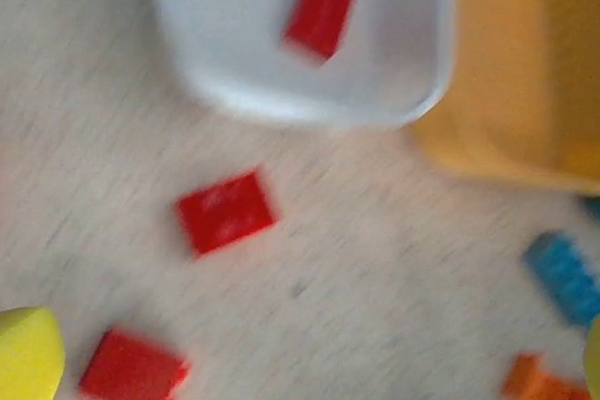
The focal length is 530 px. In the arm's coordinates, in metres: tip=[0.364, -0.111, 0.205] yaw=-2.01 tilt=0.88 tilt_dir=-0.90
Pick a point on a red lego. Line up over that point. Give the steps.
Red lego: pixel (133, 376)
Going straight down, the gripper lands at: (135, 312)
Error right in the image ≈ -0.001 m
Error up in the image ≈ -0.027 m
Image right, in the arm's axes = (cos(yaw), sin(yaw)) = (cos(-2.01), sin(-2.01)) = (-0.425, -0.905)
Image up, in the arm's axes = (-sin(yaw), cos(yaw)) = (0.905, -0.425)
Move = error right × image right + error up × image up = -0.001 × (-0.425, -0.905) + (-0.027) × (0.905, -0.425) = (-0.024, 0.012) m
New position = tip + move = (0.364, -0.111) + (-0.024, 0.012) = (0.340, -0.099) m
Distance to move = √((-0.024)² + 0.012²) = 0.027 m
Lined up before the move (within 0.02 m)? 0.027 ≥ 0.02, so no
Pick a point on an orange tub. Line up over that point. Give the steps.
Orange tub: pixel (537, 109)
Going straight down, the gripper lands at: (135, 312)
Error right in the image ≈ 0.287 m
Error up in the image ≈ 0.153 m
Image right, in the arm's axes = (cos(yaw), sin(yaw)) = (cos(-2.01), sin(-2.01)) = (-0.425, -0.905)
Image up, in the arm's axes = (-sin(yaw), cos(yaw)) = (0.905, -0.425)
Move = error right × image right + error up × image up = 0.287 × (-0.425, -0.905) + 0.153 × (0.905, -0.425) = (0.016, -0.325) m
New position = tip + move = (0.364, -0.111) + (0.016, -0.325) = (0.380, -0.436) m
Distance to move = √(0.016² + (-0.325)²) = 0.325 m
Lined up before the move (within 0.02 m)? 0.325 ≥ 0.02, so no
